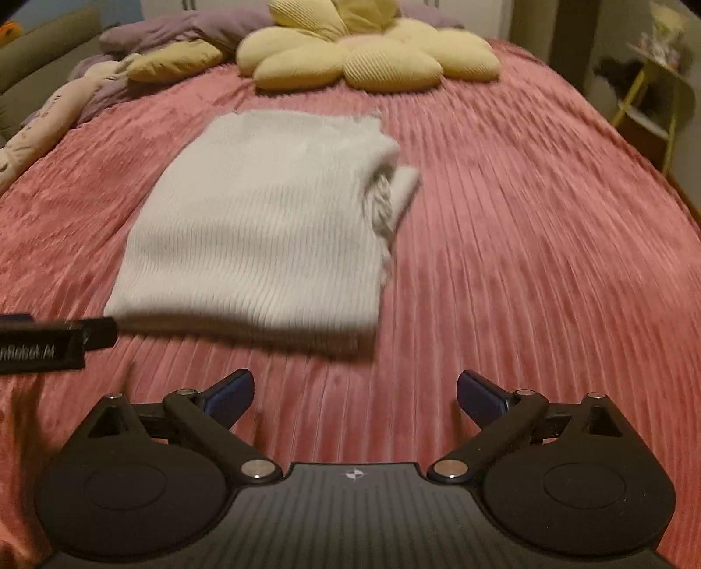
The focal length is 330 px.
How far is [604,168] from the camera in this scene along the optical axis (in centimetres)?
29.4

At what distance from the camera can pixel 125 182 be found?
35.1cm

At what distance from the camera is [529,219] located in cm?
24.0

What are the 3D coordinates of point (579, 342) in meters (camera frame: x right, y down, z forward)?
(0.143, 0.029, 0.170)

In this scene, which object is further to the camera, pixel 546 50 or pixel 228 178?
pixel 546 50

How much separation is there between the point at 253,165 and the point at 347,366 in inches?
7.18

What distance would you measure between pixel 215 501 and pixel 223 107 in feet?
1.803

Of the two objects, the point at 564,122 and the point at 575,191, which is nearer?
the point at 575,191

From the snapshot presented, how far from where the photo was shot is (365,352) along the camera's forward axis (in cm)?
18.5

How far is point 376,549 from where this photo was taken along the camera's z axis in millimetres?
38

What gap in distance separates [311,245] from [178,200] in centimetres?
12.1

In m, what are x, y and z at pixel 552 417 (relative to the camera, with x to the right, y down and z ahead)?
(0.058, 0.035, 0.078)

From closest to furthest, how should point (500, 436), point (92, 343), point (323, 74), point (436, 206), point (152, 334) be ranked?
point (500, 436) → point (92, 343) → point (152, 334) → point (436, 206) → point (323, 74)

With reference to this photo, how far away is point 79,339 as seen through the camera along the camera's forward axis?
12.4 centimetres

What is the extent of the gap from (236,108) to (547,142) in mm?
451

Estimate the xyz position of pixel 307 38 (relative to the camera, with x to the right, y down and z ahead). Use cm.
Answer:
(-9.5, -52.8, 51.0)

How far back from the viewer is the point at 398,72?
1.287ft

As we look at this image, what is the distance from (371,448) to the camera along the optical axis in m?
0.151

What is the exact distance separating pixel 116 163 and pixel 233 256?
1.291ft

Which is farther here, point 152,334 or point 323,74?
point 323,74

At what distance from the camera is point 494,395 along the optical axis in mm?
99

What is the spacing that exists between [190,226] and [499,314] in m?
0.213

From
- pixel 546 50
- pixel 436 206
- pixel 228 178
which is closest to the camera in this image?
pixel 228 178
